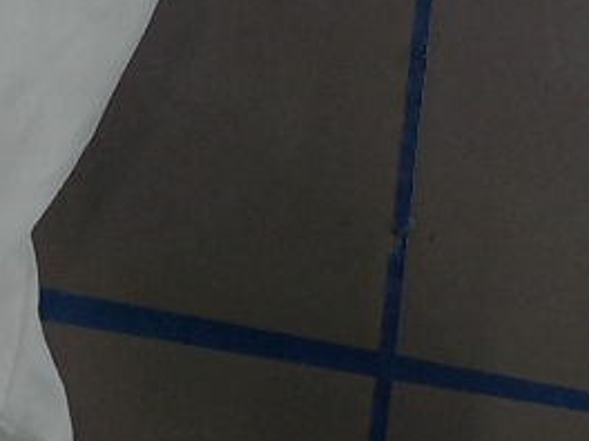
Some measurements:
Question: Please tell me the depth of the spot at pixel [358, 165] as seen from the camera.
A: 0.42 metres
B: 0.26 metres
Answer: A: 0.42 metres

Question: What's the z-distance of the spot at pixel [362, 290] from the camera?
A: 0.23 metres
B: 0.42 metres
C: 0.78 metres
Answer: B: 0.42 metres

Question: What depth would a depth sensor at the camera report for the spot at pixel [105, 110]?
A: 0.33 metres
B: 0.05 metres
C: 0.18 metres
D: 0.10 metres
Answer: A: 0.33 metres

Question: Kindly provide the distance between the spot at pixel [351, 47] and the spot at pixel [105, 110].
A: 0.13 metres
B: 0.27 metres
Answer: A: 0.13 metres

